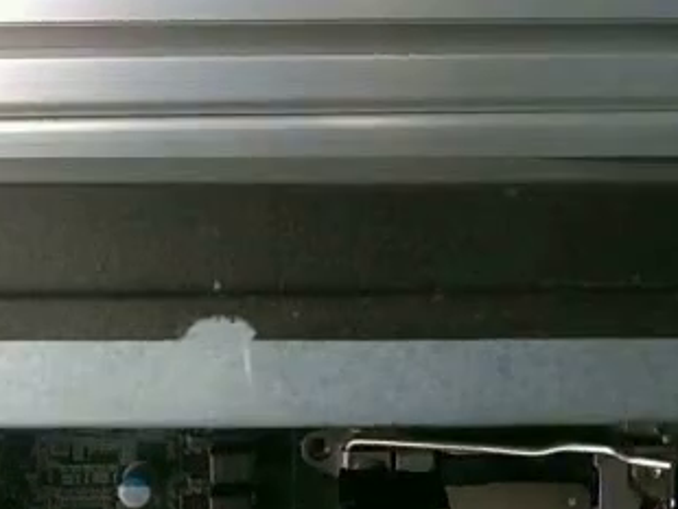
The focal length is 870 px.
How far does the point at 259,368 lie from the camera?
0.219 ft

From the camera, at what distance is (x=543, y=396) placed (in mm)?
68

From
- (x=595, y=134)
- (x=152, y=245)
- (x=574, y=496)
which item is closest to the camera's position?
(x=152, y=245)

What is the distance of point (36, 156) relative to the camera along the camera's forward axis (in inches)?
9.42

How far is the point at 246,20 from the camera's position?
9.43 inches

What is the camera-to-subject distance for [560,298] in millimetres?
67

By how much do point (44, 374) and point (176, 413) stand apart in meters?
0.010

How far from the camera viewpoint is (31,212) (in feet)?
0.209

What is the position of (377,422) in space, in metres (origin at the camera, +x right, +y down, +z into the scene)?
(0.003, 0.013, 0.068)

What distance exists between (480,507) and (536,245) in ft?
0.557

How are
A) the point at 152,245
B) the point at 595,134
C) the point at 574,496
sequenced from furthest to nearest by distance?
the point at 595,134, the point at 574,496, the point at 152,245

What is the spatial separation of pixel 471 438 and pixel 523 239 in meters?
0.167

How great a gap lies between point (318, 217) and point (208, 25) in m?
0.188

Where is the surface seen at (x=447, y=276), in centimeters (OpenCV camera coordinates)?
(0.8, 0.2, 6.6)

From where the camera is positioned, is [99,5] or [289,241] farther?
[99,5]

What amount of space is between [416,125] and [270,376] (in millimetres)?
185

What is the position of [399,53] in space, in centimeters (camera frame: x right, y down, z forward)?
(1.7, -5.7, 24.2)

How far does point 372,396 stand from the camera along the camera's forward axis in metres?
0.068

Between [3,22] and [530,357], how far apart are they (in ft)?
0.698

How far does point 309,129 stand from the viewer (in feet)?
0.798

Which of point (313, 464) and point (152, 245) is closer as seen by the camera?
point (152, 245)

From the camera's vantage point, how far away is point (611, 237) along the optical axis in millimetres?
66

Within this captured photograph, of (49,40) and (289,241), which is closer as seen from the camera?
(289,241)
